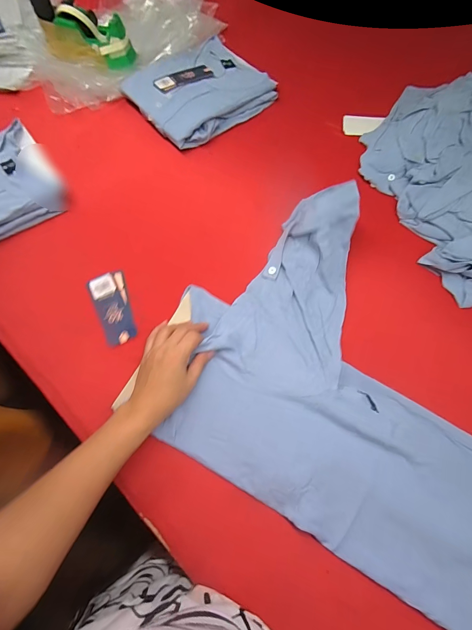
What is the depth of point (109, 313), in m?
0.465
